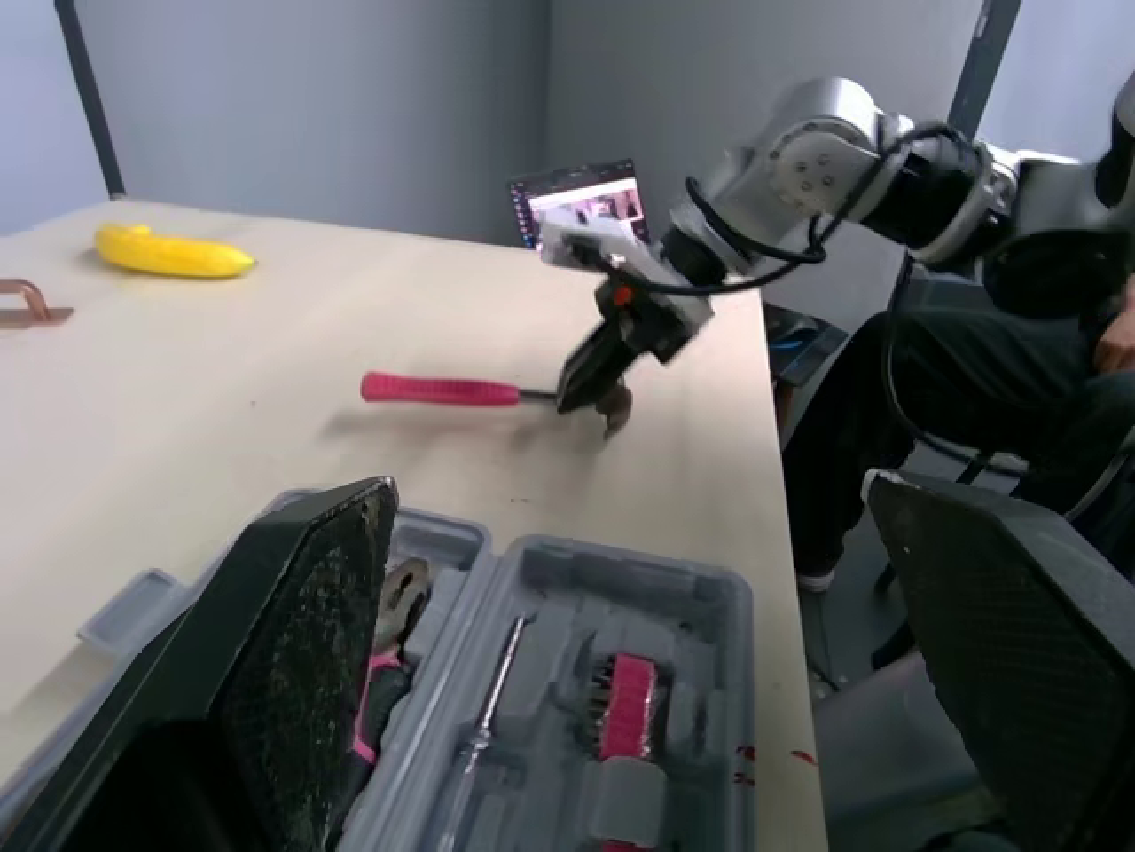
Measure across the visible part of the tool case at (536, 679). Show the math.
Actual size ≈ 13.3 cm
Edge pixels: (414, 679), (751, 679)
Apparent size = 751 - 414 = 337 px
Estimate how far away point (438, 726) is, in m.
0.251
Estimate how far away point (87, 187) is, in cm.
85.1
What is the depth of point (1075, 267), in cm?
33.5
